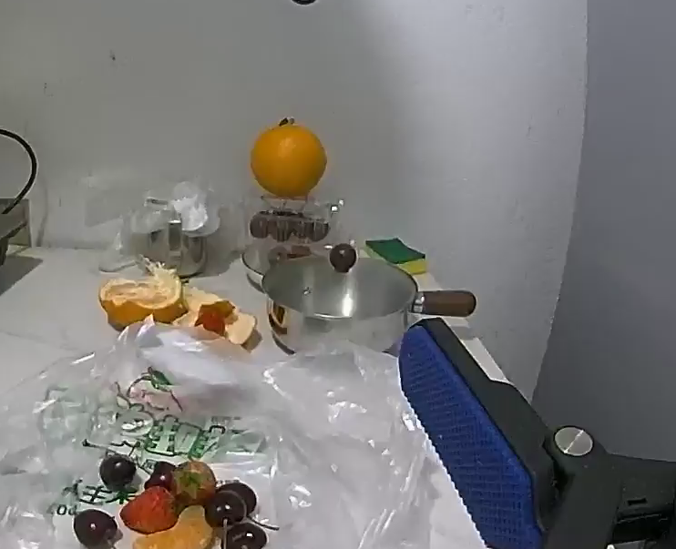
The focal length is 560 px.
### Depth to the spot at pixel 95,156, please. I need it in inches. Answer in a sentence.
Looking through the camera, the spot at pixel 95,156 is about 30.4 inches away.

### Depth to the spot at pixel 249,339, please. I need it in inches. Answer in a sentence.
Looking through the camera, the spot at pixel 249,339 is about 23.0 inches away.

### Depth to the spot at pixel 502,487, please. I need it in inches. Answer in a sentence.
Looking through the camera, the spot at pixel 502,487 is about 3.2 inches away.

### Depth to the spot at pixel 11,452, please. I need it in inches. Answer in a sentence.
Looking through the camera, the spot at pixel 11,452 is about 14.5 inches away.

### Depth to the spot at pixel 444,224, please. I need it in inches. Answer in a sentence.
Looking through the camera, the spot at pixel 444,224 is about 35.4 inches away.

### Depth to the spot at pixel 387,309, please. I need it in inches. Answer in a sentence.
Looking through the camera, the spot at pixel 387,309 is about 24.0 inches away.

